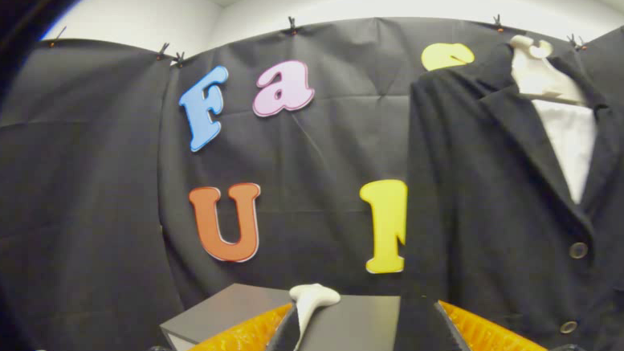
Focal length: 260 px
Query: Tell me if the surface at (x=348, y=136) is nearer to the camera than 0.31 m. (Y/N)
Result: N.
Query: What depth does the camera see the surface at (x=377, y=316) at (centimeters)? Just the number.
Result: 43
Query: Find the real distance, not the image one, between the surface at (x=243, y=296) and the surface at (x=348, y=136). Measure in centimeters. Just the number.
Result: 57
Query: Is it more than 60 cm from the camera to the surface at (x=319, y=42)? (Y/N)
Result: Y.
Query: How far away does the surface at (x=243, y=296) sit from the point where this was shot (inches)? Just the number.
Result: 22
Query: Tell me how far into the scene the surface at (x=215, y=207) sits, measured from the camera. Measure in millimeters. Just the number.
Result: 853
